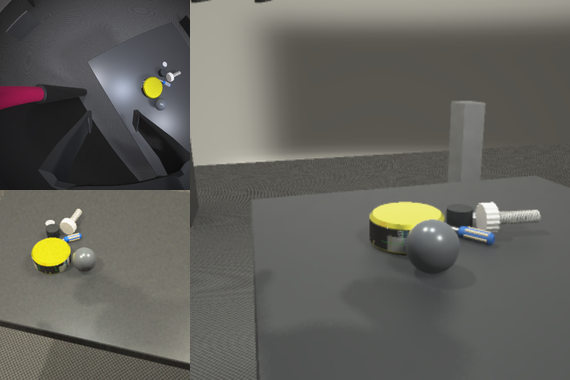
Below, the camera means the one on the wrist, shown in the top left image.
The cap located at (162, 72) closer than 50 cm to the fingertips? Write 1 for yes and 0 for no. 1
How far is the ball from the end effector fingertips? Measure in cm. Roughly 27.9 cm.
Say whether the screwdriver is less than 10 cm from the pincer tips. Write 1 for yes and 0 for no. 0
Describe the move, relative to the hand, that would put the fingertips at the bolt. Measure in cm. Approximately 25.8 cm to the right, 4.6 cm up and 22.3 cm forward.
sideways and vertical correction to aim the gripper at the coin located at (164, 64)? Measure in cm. Jog 25.2 cm to the right and 9.5 cm up.
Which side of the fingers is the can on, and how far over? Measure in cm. About 16.4 cm to the right.
